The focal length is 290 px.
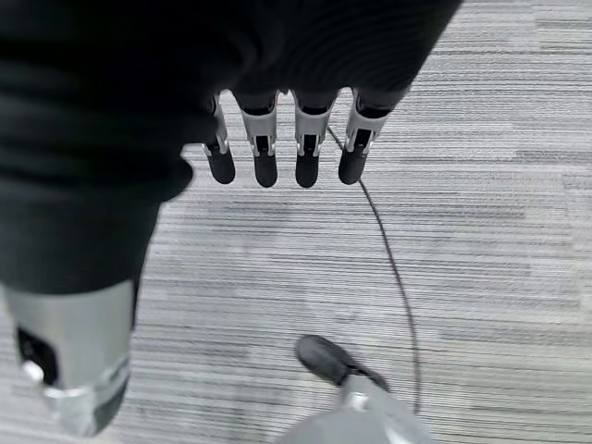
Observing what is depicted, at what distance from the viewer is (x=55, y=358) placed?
71 mm

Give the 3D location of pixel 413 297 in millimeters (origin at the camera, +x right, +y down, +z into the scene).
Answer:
(261, 121, 579)

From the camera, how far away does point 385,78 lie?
8.7 cm

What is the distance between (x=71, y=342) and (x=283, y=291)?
0.542 meters

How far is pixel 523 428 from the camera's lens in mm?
520

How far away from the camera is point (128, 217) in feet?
0.216

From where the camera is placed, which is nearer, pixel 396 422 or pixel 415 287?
pixel 396 422

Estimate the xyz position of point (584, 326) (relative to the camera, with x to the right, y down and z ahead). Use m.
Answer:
(0.566, 0.169, 0.539)

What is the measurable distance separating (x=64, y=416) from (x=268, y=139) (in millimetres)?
142

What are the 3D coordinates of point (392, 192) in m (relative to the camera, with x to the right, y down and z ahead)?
(0.236, -0.092, 0.623)

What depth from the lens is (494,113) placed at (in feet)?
2.088

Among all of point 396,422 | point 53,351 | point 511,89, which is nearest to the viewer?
point 53,351

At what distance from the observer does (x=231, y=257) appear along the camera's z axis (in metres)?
0.624

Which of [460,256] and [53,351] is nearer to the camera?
[53,351]

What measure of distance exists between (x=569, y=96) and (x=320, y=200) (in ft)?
1.931

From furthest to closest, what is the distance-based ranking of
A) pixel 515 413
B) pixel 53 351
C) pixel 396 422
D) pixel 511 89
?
1. pixel 511 89
2. pixel 515 413
3. pixel 396 422
4. pixel 53 351

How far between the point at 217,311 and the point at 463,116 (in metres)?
0.678

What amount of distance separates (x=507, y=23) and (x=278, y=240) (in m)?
0.746

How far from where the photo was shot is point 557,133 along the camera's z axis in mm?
614

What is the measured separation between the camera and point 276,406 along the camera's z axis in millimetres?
565

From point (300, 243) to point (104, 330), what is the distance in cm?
55.1

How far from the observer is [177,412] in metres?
0.580

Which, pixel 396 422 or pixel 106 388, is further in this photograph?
pixel 396 422
